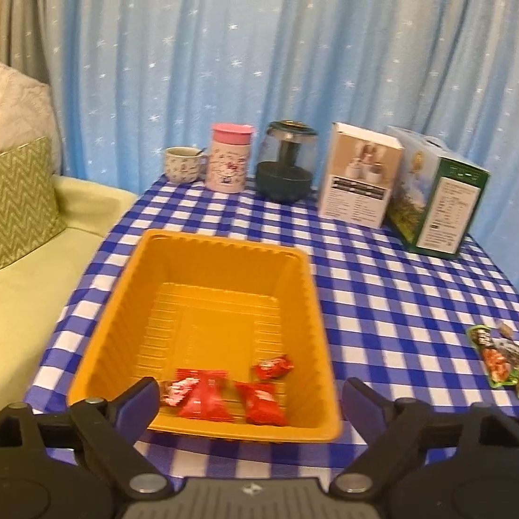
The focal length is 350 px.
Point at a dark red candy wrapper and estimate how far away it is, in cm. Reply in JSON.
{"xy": [262, 408], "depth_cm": 30.8}
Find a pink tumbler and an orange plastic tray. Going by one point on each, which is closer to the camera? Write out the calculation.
Pink tumbler: pixel (231, 141), depth ~ 67.6 cm
Orange plastic tray: pixel (194, 302), depth ~ 44.8 cm
Comparison: 44.8 < 67.6
Closer to the camera: orange plastic tray
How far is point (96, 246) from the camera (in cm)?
109.2
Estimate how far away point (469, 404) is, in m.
0.370
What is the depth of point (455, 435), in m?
0.079
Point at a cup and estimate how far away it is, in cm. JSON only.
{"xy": [184, 162], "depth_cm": 70.6}
